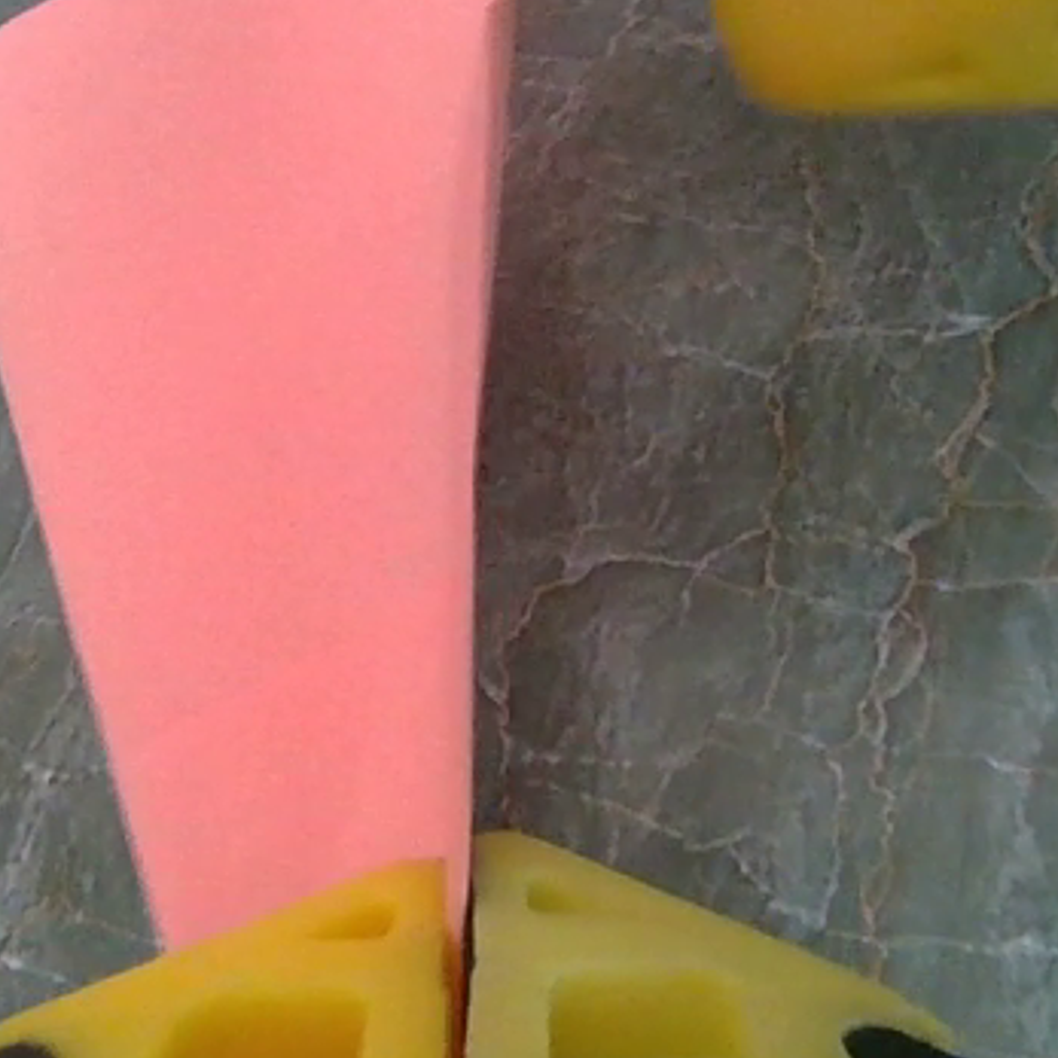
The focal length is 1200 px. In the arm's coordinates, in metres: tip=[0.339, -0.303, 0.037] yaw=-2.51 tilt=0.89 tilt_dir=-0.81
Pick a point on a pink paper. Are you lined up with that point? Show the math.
Pink paper: pixel (224, 153)
Where the gripper would land, going straight down: (514, 922)
Gap right in the picture ≈ -0.036 m
Gap up in the picture ≈ 0.093 m
Picture right, in the arm's axes = (cos(yaw), sin(yaw)) = (cos(-2.51), sin(-2.51)) = (-0.807, -0.590)
Picture up, in the arm's axes = (-sin(yaw), cos(yaw)) = (0.590, -0.807)
Move = gap right × picture right + gap up × picture up = -0.036 × (-0.807, -0.590) + 0.093 × (0.590, -0.807) = (0.084, -0.054) m
Goal = tip + move = (0.339, -0.303) + (0.084, -0.054) = (0.423, -0.357) m
Length of the move = √(0.084² + (-0.054)²) = 0.100 m
Lined up (within 0.02 m)? 0.100 ≥ 0.02, so no
